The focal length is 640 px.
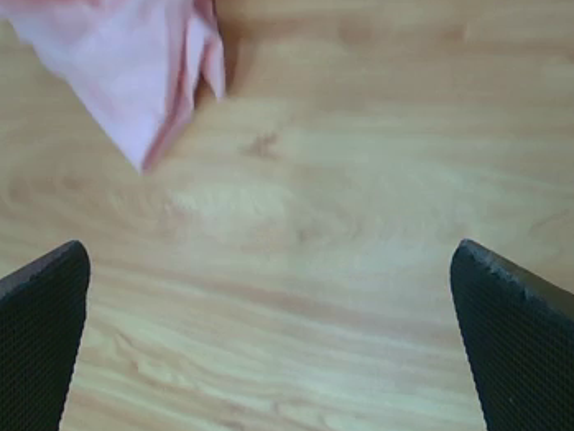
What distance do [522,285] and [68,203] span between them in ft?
1.097

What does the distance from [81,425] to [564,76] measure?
32.1 cm

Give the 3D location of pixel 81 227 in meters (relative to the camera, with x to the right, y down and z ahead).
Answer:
(-0.126, 0.007, 0.389)

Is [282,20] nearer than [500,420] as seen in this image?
No

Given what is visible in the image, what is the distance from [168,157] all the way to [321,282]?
4.59 inches

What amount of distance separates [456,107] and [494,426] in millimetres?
188

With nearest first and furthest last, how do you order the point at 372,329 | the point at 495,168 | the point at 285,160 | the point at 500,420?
the point at 500,420
the point at 495,168
the point at 372,329
the point at 285,160

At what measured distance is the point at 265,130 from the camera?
13.07 inches

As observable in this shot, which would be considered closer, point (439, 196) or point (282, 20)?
point (439, 196)

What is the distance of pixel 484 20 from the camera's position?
282 mm

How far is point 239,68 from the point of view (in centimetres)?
34.1

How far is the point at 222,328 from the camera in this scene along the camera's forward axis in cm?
33.8

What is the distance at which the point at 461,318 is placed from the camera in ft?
0.478

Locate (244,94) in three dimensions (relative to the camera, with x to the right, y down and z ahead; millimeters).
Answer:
(-23, -65, 339)

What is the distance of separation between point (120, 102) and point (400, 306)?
0.200 metres

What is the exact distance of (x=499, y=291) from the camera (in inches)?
4.73

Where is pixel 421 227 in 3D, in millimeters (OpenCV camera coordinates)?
(61, 5, 291)

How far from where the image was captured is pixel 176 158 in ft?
1.175

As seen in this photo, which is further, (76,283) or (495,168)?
(495,168)

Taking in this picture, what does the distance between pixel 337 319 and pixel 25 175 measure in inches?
9.30

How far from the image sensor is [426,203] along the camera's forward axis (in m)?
0.291

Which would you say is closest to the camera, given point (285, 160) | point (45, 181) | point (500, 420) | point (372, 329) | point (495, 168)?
point (500, 420)

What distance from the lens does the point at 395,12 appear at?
11.86 inches
